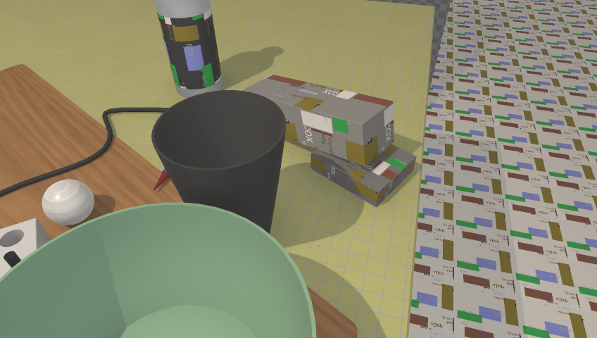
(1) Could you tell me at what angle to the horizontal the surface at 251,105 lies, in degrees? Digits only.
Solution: 83
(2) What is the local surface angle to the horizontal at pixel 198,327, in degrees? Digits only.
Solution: 0
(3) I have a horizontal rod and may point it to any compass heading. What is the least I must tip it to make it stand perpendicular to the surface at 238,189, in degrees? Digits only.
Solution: 8
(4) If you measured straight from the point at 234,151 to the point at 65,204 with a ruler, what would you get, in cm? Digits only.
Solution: 15.7
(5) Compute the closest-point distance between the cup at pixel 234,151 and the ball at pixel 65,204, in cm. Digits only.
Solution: 10.3
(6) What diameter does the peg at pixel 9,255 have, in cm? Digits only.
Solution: 0.8
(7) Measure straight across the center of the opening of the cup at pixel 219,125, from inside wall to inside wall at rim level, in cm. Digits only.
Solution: 9.5
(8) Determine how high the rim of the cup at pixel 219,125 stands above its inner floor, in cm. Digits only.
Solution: 11.8
